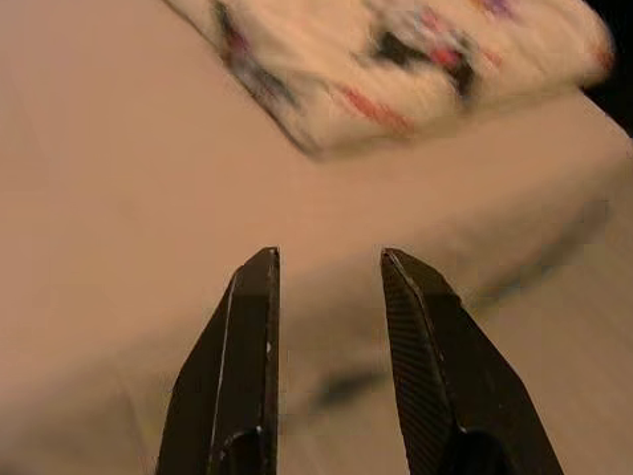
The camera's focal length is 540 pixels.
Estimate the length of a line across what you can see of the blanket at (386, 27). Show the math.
Actual size ≈ 71.6 cm
Edge pixels: (197, 30), (604, 24)
Size in the image = sqrt((604 - 197)^2 + (30 - 24)^2) = 407 px
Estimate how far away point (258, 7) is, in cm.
75.5
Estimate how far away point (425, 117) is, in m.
0.77
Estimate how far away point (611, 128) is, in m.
0.91
